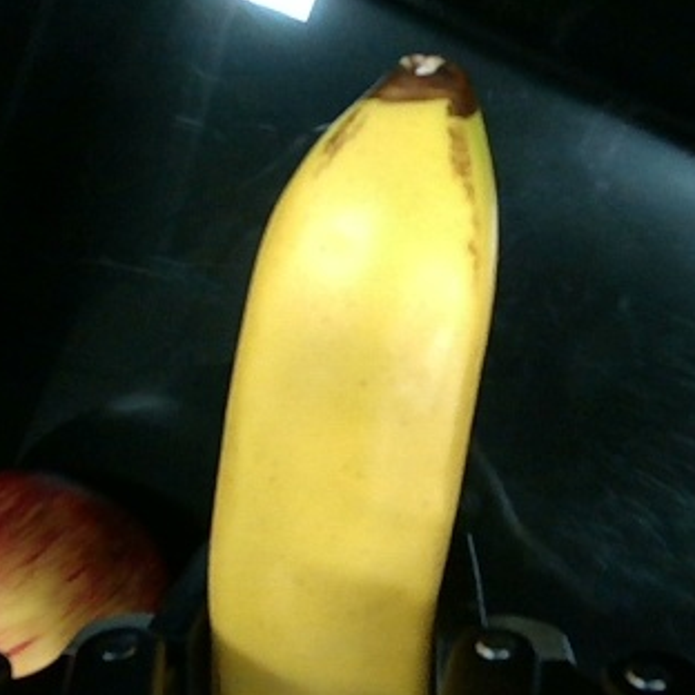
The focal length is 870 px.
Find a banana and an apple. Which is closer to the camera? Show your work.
Banana: at (364, 337), depth ≈ 11.3 cm
Apple: at (12, 560), depth ≈ 18.2 cm
Comparison: 11.3 < 18.2
Closer to the camera: banana
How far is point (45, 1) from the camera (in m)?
0.222
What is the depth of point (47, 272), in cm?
23.4
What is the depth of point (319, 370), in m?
0.115
